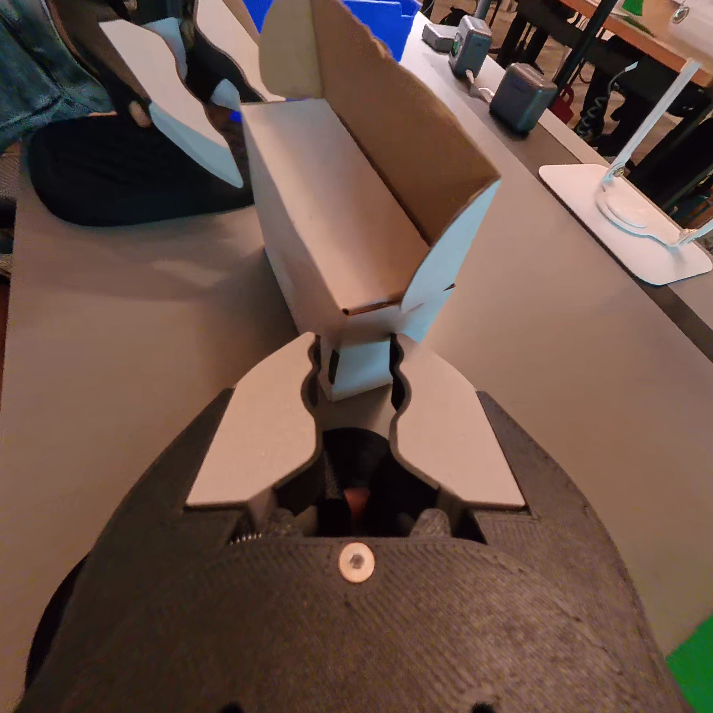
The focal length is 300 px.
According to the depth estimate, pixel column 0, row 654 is 12.5 cm from the camera.
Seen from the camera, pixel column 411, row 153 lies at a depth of 12.3 cm.
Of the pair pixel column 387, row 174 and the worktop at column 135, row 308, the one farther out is the worktop at column 135, row 308.
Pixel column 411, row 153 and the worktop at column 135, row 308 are 20.4 cm apart.
